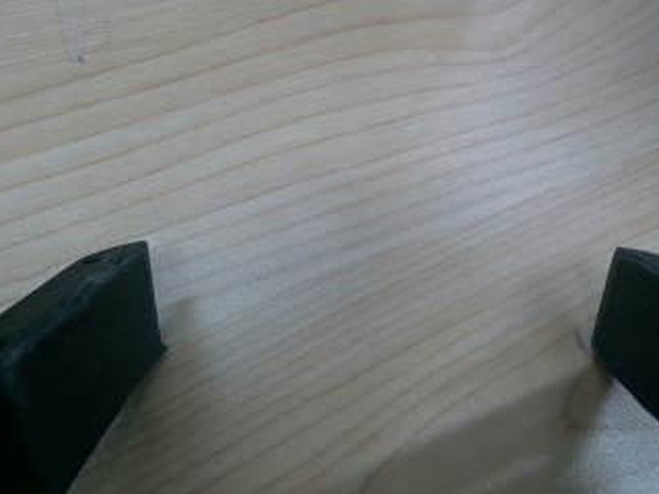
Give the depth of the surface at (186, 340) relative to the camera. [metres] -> 0.099 metres
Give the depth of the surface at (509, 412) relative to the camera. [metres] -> 0.093 metres
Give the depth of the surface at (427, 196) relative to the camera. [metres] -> 0.113 metres
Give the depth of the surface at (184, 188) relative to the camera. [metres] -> 0.114 metres
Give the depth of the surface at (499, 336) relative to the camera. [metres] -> 0.099 metres
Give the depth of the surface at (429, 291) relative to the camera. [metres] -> 0.104 metres
